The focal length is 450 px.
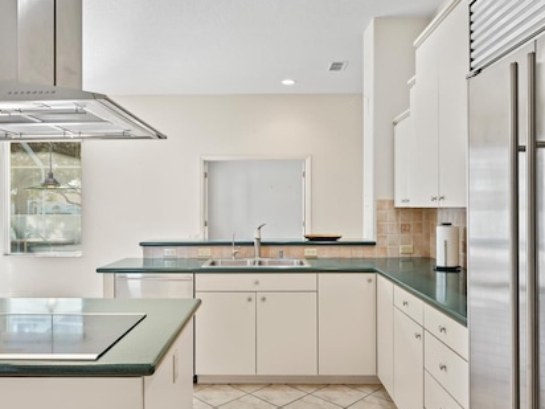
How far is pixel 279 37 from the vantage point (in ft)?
13.4

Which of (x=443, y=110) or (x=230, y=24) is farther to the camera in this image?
(x=230, y=24)

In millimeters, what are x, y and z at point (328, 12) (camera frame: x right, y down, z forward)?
(446, -1526, 3571)

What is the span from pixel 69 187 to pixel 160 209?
51.0 inches

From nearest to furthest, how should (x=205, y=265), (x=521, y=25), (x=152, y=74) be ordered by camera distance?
(x=521, y=25) < (x=205, y=265) < (x=152, y=74)

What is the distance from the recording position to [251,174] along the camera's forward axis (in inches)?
253

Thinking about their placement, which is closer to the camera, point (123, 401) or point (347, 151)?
point (123, 401)

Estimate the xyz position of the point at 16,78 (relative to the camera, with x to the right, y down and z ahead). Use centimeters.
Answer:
(-90, -44, 155)

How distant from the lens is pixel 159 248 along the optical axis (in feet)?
12.7

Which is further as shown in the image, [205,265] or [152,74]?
[152,74]

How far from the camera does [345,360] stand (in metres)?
3.32

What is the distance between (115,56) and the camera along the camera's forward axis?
450 cm

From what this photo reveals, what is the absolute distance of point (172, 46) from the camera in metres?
4.30

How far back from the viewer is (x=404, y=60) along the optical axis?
3.72 m

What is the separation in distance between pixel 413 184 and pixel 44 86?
8.05ft

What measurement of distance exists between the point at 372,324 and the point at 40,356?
8.14 ft

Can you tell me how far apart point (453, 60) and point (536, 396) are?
185 centimetres

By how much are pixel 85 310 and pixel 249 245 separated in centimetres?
204

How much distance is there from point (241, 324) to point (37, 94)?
7.62 feet

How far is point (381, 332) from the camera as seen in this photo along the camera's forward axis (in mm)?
3174

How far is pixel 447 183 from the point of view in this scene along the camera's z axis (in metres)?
2.52

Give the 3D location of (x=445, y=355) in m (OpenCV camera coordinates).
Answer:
(0.76, 0.67, 2.01)

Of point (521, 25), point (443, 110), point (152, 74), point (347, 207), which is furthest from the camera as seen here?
point (347, 207)
